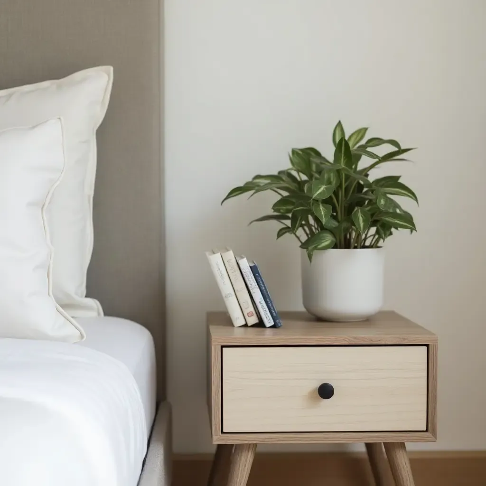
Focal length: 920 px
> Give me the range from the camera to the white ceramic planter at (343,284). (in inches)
Looks like 73.9 inches.
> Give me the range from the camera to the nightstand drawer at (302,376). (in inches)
Looks like 69.7 inches.
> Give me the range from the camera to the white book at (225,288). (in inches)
Looks like 73.4 inches.
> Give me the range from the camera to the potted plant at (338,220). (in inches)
Looks like 74.6 inches.
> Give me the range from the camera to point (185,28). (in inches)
Looks like 85.9 inches.
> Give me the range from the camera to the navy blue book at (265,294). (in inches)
Looks like 73.5 inches.
